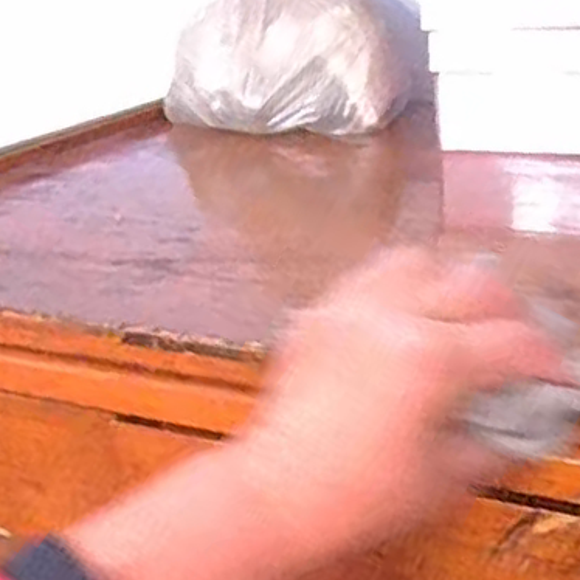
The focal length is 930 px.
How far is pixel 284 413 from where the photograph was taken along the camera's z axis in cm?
34.5

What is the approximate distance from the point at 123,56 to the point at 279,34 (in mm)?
871

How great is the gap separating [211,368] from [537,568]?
176mm

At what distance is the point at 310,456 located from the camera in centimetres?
32.7

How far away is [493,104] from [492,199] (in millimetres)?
81

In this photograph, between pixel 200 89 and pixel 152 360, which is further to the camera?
pixel 200 89

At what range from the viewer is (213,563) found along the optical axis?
1.012 feet

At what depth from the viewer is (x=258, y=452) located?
339 mm

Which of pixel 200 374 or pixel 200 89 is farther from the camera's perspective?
pixel 200 89

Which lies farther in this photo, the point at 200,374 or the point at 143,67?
the point at 143,67

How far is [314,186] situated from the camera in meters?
0.87

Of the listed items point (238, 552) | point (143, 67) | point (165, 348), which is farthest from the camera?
point (143, 67)

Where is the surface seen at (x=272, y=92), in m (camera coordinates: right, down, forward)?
(-0.017, -0.186, 0.862)

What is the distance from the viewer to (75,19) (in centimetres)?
160.1

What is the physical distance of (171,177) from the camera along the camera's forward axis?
839 mm

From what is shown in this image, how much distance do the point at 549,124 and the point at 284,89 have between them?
0.25 meters

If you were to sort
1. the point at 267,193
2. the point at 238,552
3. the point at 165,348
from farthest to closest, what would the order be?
the point at 267,193, the point at 165,348, the point at 238,552

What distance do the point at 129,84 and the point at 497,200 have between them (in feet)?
3.46

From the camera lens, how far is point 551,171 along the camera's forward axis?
2.498 feet

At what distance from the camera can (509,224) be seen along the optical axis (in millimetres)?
787

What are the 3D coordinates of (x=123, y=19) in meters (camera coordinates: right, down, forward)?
(-0.297, -0.481, 1.623)

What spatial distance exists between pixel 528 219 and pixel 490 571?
428mm

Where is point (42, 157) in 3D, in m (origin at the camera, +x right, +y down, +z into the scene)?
(-0.230, -0.124, 0.864)
